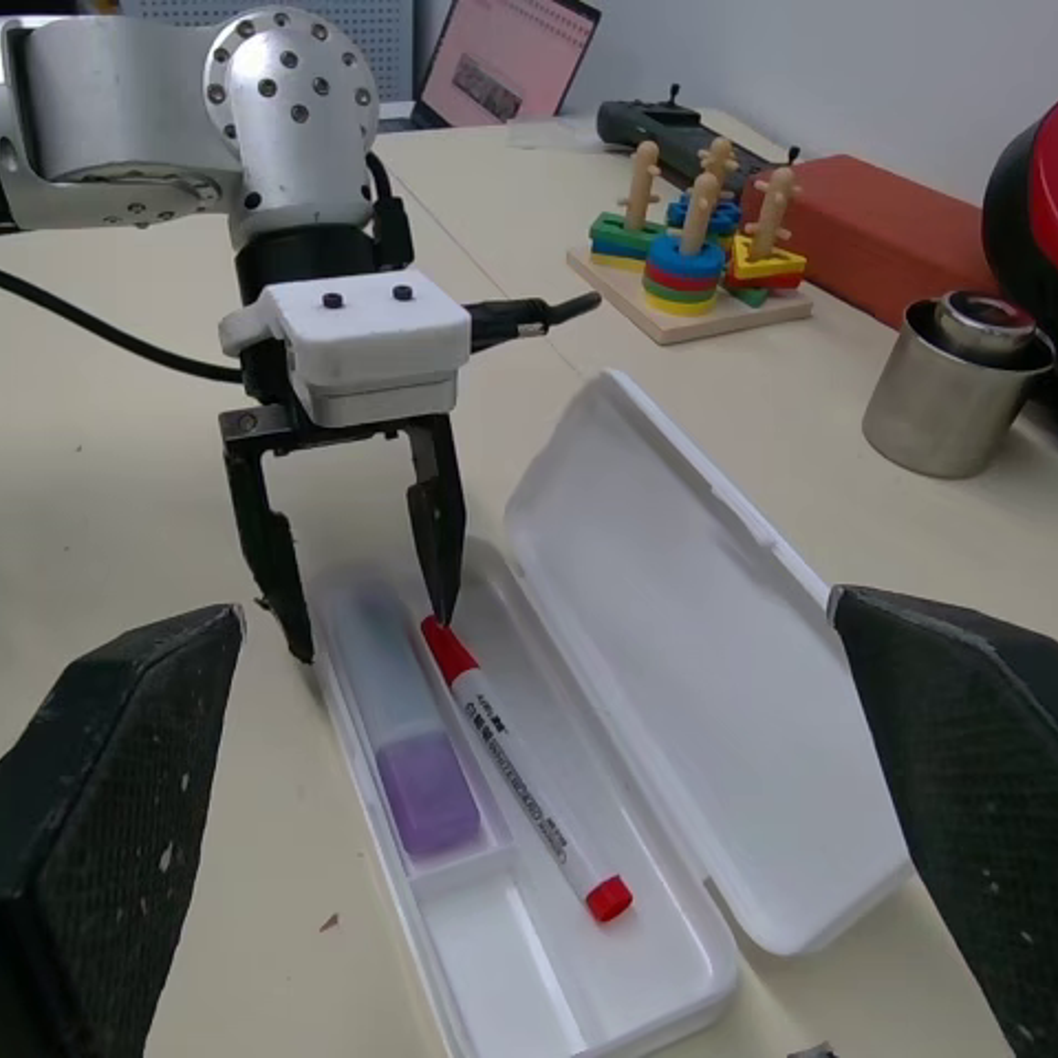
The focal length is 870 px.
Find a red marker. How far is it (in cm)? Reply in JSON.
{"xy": [598, 891], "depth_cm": 26.6}
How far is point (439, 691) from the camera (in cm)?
32.4
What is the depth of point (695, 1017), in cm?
24.9
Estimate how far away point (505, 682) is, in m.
0.333
